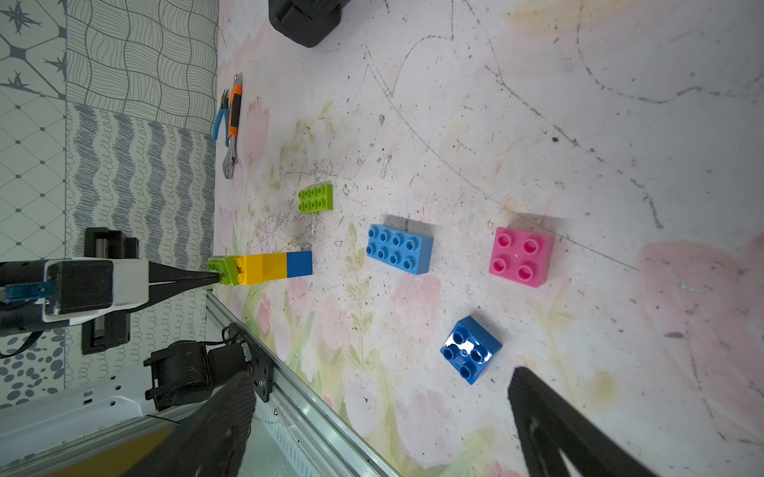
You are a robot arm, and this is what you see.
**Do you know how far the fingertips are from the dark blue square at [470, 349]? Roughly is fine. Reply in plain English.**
Right now, the dark blue square at [470, 349] is 13 cm from the gripper tips.

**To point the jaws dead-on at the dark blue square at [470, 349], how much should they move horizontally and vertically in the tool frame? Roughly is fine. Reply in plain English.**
To line the gripper up with the dark blue square at [470, 349] in its own frame, it should move 7 cm right and 7 cm down.

